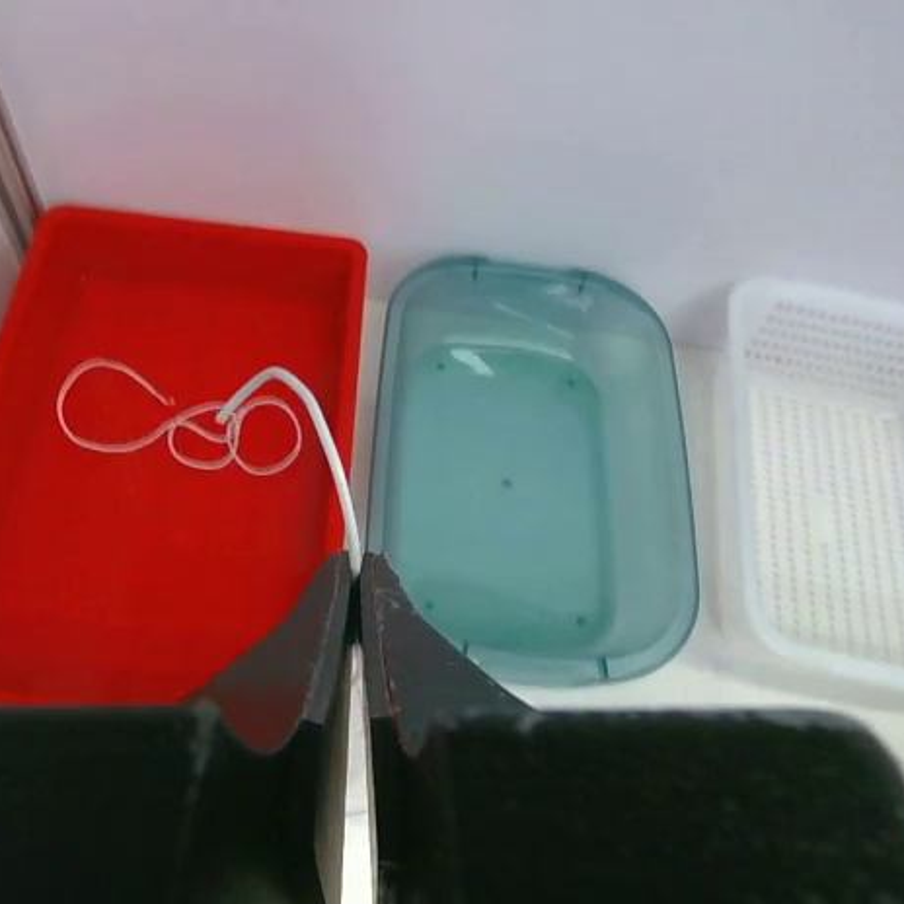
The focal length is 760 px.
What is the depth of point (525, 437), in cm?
70.9
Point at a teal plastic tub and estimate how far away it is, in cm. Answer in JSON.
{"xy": [530, 517], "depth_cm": 67.4}
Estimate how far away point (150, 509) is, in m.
0.646
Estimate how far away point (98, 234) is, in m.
0.701
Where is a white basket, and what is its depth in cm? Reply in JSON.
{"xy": [856, 390], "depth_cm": 73.6}
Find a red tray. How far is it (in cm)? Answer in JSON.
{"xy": [84, 575], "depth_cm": 61.9}
